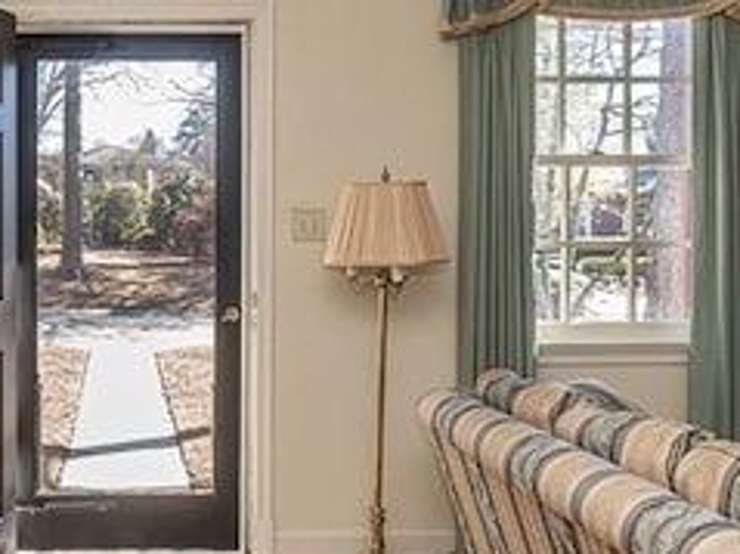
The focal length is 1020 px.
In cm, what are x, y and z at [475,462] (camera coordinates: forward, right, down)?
(280, 26, 49)

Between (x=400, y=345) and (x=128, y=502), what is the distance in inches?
48.9

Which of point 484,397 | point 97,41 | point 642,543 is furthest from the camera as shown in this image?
point 97,41

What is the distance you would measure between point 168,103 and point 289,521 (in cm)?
170

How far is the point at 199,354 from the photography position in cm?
401

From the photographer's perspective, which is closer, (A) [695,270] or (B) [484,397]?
(B) [484,397]

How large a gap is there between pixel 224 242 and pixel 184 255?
0.17 meters

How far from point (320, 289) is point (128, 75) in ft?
3.69

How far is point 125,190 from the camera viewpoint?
3.88 metres

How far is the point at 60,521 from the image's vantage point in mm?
3886

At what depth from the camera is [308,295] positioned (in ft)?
13.0

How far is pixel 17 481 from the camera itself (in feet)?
12.4

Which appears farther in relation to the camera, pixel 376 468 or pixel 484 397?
pixel 376 468

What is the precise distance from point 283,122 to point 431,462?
1.44 m

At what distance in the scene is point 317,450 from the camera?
13.1ft

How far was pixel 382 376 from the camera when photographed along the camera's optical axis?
3.81m

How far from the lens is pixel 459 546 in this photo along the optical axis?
157 inches

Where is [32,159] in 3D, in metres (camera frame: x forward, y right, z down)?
(3.77, -1.31, -0.46)

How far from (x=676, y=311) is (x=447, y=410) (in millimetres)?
1653

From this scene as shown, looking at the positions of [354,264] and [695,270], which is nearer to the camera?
[354,264]

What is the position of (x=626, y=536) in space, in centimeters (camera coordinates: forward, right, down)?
(200, 45, 48)

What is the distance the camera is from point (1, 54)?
3492mm

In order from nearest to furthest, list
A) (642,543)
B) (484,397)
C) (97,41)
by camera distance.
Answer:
1. (642,543)
2. (484,397)
3. (97,41)
